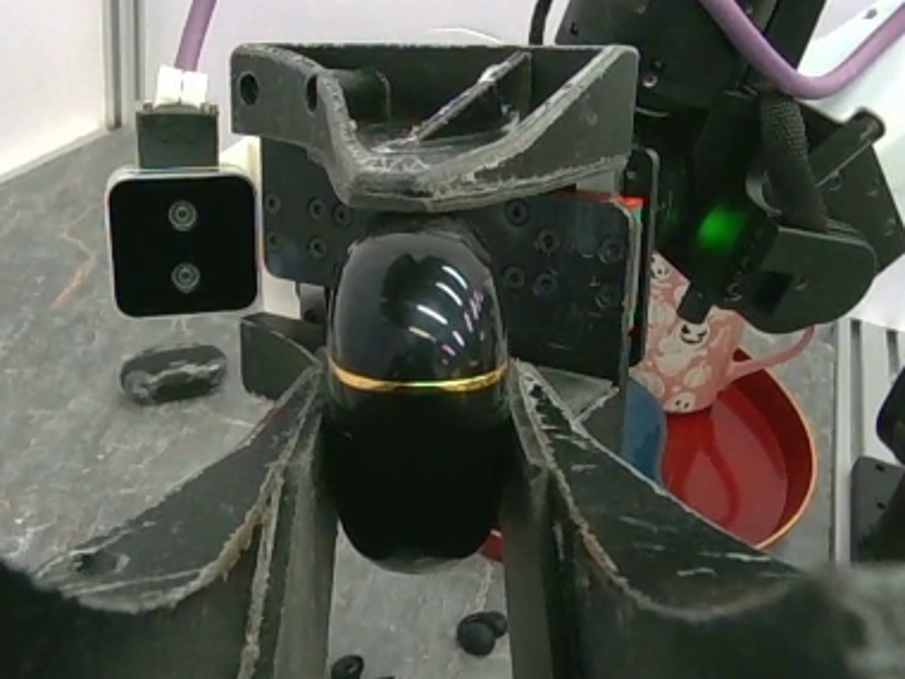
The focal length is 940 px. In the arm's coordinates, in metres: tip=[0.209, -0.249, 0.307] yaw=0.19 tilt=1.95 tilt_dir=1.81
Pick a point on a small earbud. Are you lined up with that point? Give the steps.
Small earbud: pixel (348, 670)
Going straight down, the gripper lands at: (422, 386)
Offset right in the picture ≈ -0.010 m
Offset up in the picture ≈ 0.171 m (measured in the arm's xy plane; from this camera angle, the point appears below the landing spot)
Picture right, in the arm's axes = (cos(yaw), sin(yaw)) = (cos(0.19), sin(0.19)) = (0.982, 0.189)
Picture up, in the arm's axes = (-sin(yaw), cos(yaw)) = (-0.189, 0.982)
Move = offset right × picture right + offset up × picture up = -0.010 × (0.982, 0.189) + 0.171 × (-0.189, 0.982) = (-0.042, 0.166) m
Goal = tip + move = (0.209, -0.249) + (-0.042, 0.166) = (0.167, -0.083) m
Length of the move = √((-0.042)² + 0.166²) = 0.171 m
Lined up (within 0.02 m)? 0.171 ≥ 0.02, so no
